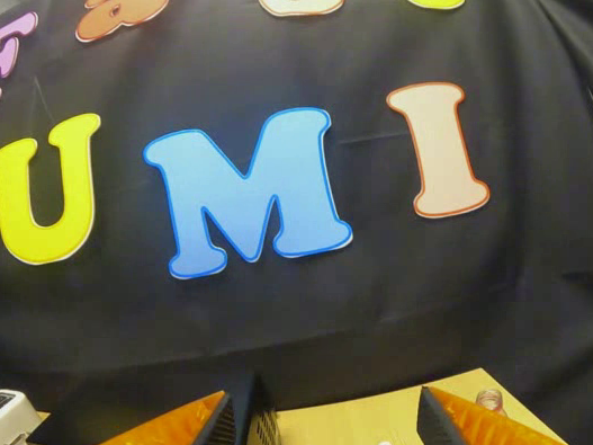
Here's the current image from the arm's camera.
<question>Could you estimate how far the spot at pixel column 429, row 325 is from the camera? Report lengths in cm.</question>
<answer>That's 62.7 cm.</answer>
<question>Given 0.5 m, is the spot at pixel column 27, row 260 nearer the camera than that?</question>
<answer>No</answer>
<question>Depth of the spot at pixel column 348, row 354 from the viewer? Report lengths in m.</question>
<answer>Roughly 0.628 m.</answer>
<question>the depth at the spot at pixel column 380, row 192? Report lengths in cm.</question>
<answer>63.0 cm, roughly.</answer>
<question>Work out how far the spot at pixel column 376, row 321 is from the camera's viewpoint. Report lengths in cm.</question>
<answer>62.7 cm.</answer>
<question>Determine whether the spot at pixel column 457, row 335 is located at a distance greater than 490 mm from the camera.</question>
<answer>Yes</answer>
